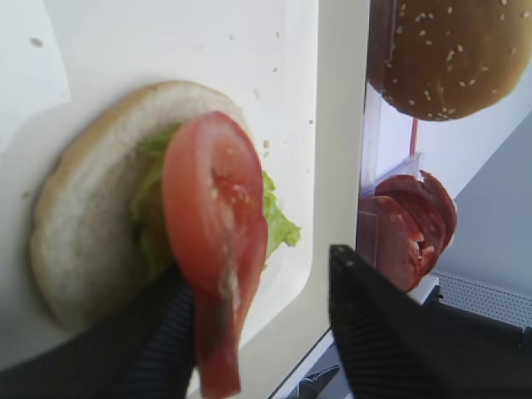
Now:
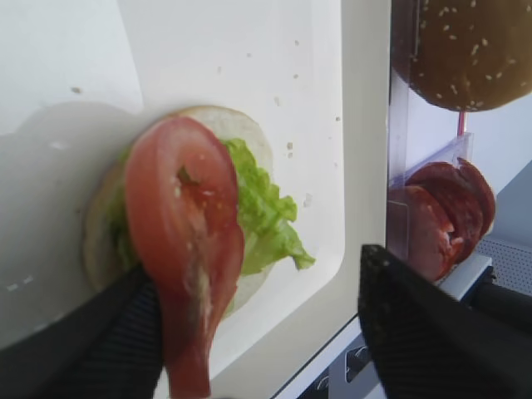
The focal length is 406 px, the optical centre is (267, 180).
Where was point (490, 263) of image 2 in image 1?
[437, 283]
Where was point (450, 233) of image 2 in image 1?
[420, 244]
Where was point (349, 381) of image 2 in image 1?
out of view
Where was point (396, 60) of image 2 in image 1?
[370, 66]
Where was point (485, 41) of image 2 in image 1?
[460, 48]
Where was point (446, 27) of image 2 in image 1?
[422, 32]
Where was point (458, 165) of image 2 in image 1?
[421, 178]
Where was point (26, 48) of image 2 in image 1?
out of view
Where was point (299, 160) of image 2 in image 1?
[274, 160]
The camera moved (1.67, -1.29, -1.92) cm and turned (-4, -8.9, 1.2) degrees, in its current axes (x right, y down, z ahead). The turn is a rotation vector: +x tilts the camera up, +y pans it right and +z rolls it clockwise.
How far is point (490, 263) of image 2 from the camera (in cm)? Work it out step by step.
Match in image 1: (437, 283)
Lens distortion: small
Corrected for the turn = (437, 283) rotated by (4, 8.9, -1.2) degrees = (516, 256)
Shift in x = 516 - 490 = 26 px
Pixels from centre = 516 - 267 = 249 px
Depth = (focal length * move right - pixels from centre * move ahead) / shift = (406 * 1.67 - 249 * (-1.92)) / 26 = (678.02 - (-478.08)) / 26 = 1156.1 / 26 = 44.5 cm
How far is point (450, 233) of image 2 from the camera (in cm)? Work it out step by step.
Match in image 1: (420, 244)
Lens distortion: small
Corrected for the turn = (420, 244) rotated by (4, 8.9, -1.2) degrees = (497, 215)
Shift in x = 497 - 450 = 47 px
Pixels from centre = 497 - 267 = 230 px
Depth = (focal length * move right - pixels from centre * move ahead) / shift = (406 * 1.67 - 230 * (-1.92)) / 47 = (678.02 - (-441.6)) / 47 = 1119.62 / 47 = 23.8 cm
